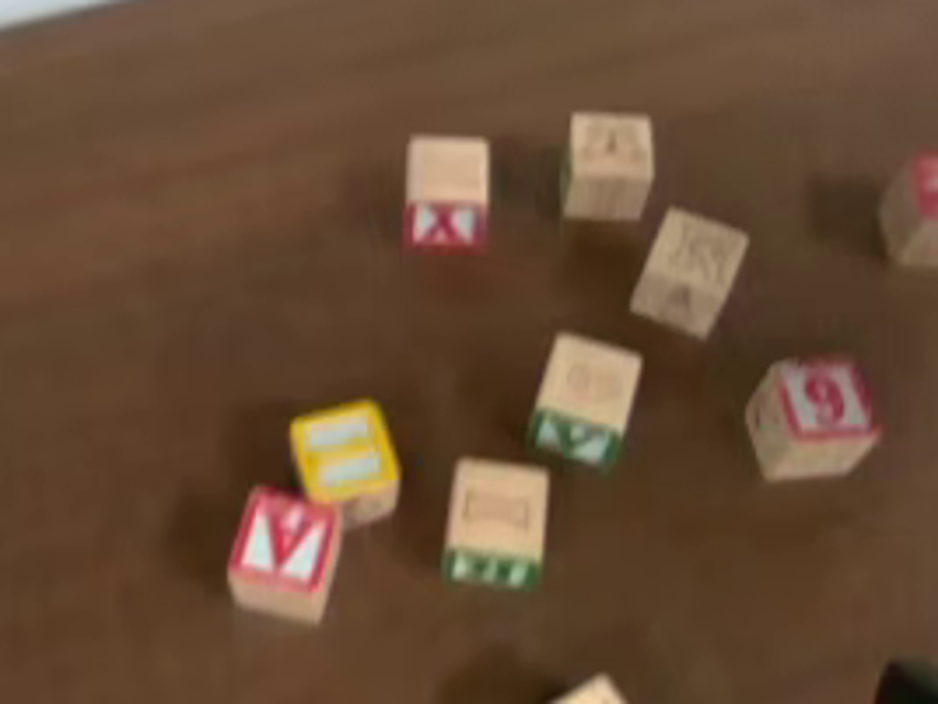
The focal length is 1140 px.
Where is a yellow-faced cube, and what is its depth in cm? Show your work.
Pixel: (337, 436)
Edges: (333, 408), (361, 523)
Size in pixels = sqrt((361 - 333)**2 + (523 - 408)**2) = 118 px
Real size ~ 4.0 cm
Distance = focal length * real size / size in pixels = 1140 * 4.0 / 118 = 38.6 cm
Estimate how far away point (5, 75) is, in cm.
51.8
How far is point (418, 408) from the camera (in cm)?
42.0
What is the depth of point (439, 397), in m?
0.422
